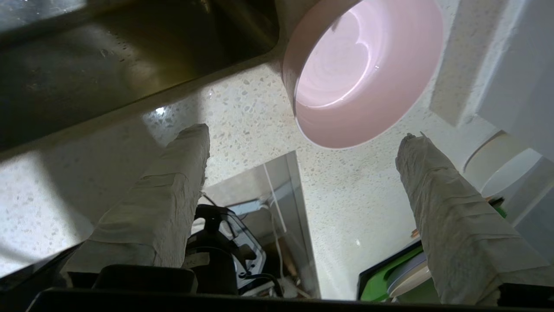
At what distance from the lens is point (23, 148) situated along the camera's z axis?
0.185 meters

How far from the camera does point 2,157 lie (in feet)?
0.596

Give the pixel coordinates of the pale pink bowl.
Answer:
[364,69]

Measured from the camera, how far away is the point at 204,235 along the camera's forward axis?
365 mm

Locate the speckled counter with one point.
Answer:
(346, 190)

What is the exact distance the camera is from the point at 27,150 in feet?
0.608

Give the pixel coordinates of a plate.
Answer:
(398, 277)
